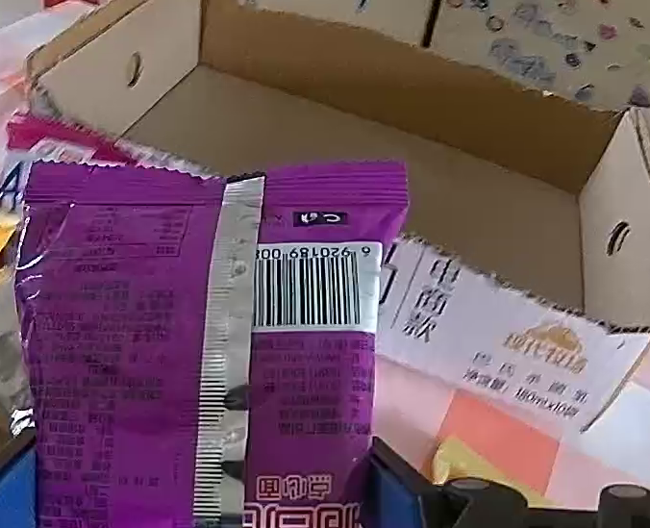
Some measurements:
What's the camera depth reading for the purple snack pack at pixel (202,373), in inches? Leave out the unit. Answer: 4.8
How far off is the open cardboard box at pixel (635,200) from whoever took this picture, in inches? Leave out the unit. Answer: 13.6
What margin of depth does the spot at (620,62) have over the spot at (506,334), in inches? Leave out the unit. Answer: 4.4
